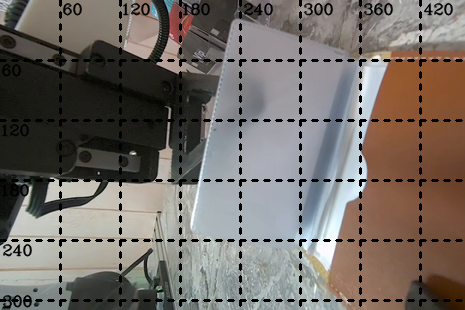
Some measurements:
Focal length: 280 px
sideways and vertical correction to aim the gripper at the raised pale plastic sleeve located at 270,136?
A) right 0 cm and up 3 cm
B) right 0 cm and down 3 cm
A
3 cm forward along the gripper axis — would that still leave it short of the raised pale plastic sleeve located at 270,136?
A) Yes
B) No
A
